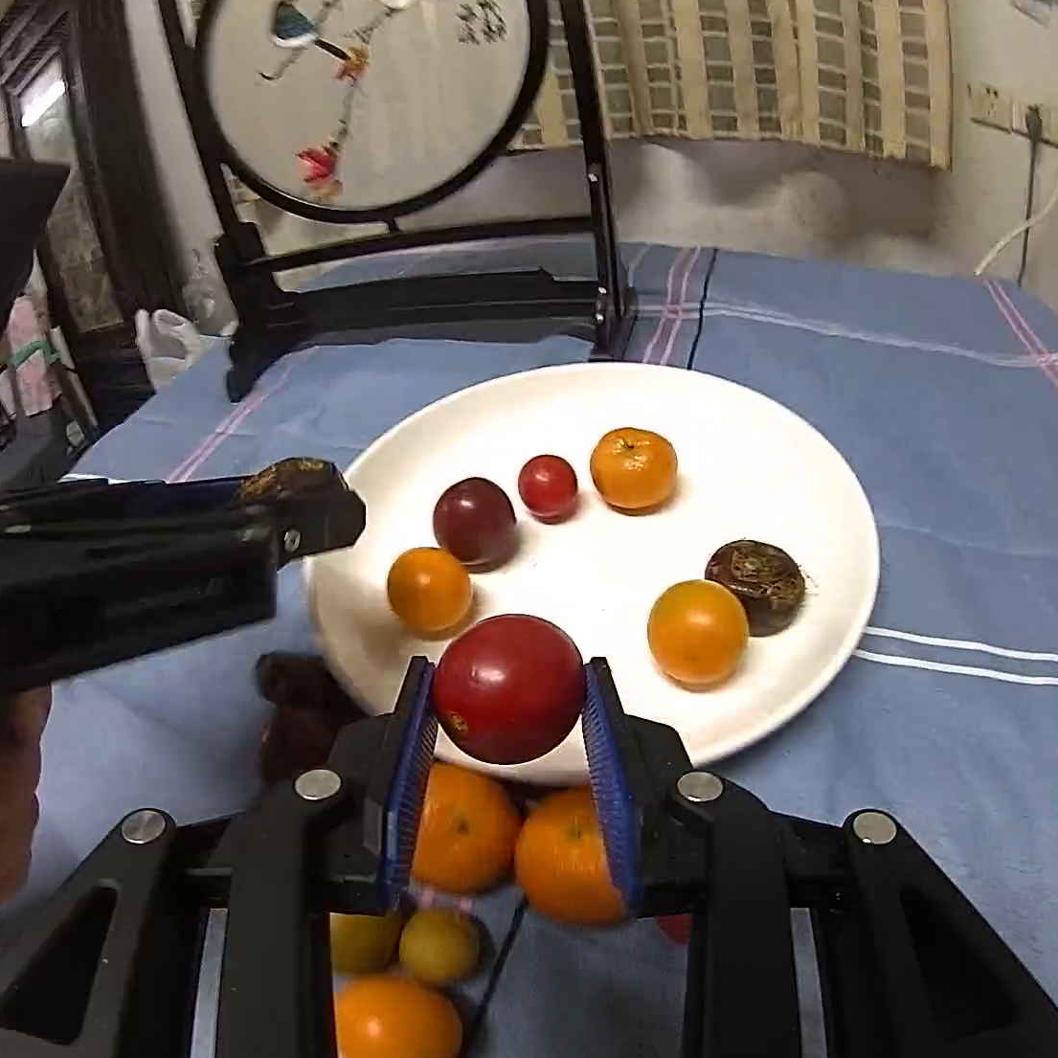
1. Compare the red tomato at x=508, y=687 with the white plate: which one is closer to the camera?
The red tomato
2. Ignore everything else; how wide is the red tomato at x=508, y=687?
29 mm
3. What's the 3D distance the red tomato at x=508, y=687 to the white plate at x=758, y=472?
226 mm
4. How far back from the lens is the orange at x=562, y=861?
147 mm
